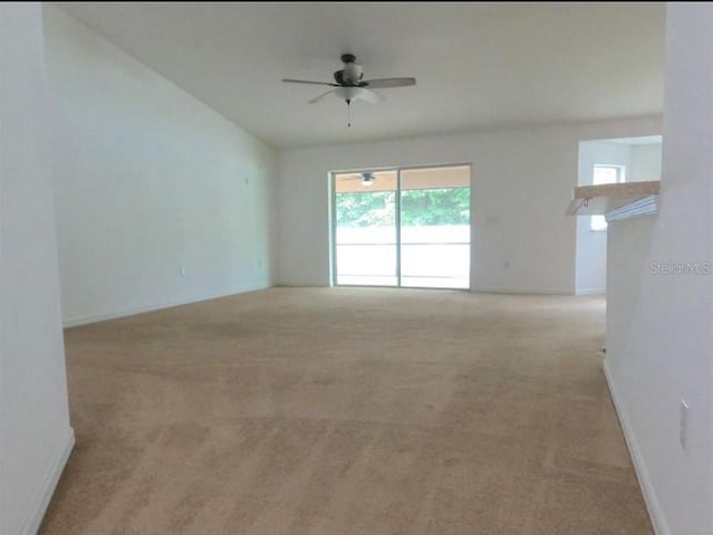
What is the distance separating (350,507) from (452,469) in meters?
0.37

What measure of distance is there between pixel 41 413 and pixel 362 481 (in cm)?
98

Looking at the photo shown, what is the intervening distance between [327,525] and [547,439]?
882 millimetres

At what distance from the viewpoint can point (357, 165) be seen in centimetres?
672

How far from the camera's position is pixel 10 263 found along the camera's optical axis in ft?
3.25

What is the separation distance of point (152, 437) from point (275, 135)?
530 cm

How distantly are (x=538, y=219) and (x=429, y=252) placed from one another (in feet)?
5.40

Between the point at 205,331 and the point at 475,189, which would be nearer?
the point at 205,331

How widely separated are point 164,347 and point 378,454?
201 centimetres

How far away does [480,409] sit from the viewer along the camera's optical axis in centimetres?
180

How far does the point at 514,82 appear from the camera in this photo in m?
1.22

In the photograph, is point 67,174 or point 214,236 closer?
point 67,174

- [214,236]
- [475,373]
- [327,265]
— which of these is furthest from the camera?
[327,265]

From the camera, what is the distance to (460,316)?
13.4ft

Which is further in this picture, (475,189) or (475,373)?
(475,189)

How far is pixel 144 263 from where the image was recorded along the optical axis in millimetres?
4395

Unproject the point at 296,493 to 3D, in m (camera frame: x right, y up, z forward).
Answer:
(-0.18, -0.68, 1.27)

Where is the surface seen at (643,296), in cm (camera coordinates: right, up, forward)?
(96, -10, 140)

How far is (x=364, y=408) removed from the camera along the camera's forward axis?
1832mm

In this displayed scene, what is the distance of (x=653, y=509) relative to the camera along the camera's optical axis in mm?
1115

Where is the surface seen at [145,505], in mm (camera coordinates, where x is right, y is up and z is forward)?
(-616, -694, 1219)

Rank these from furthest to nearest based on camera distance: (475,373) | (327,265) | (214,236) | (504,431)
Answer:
(327,265) → (214,236) → (475,373) → (504,431)

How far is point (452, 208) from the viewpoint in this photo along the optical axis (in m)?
6.44
